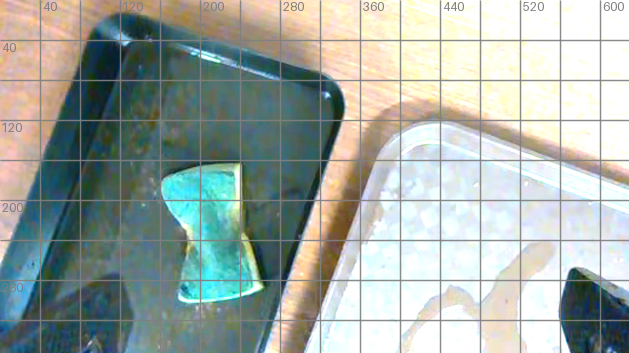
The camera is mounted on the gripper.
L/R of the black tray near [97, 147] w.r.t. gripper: Left
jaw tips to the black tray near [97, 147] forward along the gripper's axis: 23.2 centimetres
